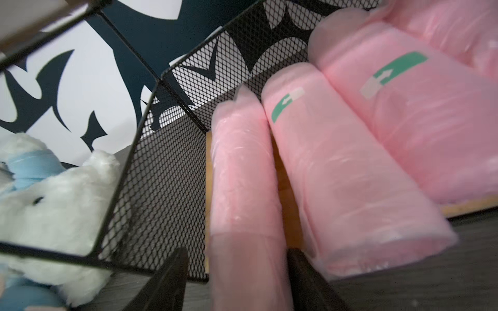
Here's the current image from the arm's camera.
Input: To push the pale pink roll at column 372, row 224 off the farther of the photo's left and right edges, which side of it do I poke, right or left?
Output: Right
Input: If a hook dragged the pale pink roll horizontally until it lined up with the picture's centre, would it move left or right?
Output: Left
